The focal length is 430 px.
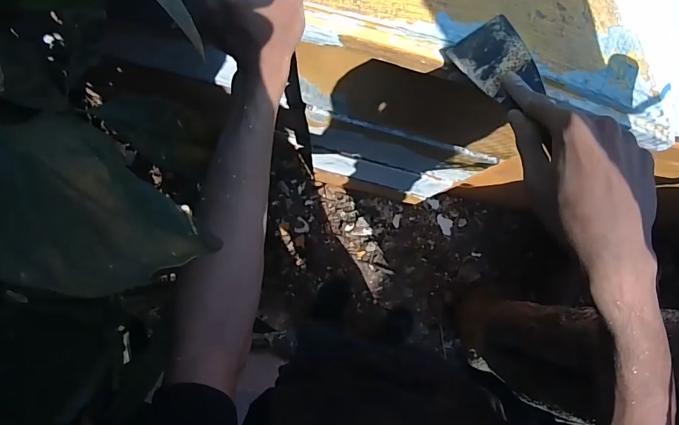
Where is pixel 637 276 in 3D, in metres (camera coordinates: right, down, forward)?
(0.180, 0.045, 0.214)

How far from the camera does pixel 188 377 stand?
0.299 m

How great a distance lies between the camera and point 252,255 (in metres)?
0.358

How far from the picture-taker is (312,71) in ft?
1.919

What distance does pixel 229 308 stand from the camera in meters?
0.329

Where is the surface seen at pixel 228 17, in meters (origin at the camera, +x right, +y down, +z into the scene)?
(-0.092, -0.148, 0.302)

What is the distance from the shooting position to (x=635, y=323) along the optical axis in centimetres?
22.2

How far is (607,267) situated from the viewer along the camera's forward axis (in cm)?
21.8

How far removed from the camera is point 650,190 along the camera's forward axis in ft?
0.753

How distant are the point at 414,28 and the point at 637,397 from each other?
358mm

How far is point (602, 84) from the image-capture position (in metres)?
0.334

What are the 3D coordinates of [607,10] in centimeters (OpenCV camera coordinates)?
(24.5, -18.6, 30.6)

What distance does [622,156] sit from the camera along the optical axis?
0.224 meters

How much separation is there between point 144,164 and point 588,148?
0.314 m

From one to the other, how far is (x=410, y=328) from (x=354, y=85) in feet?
3.408
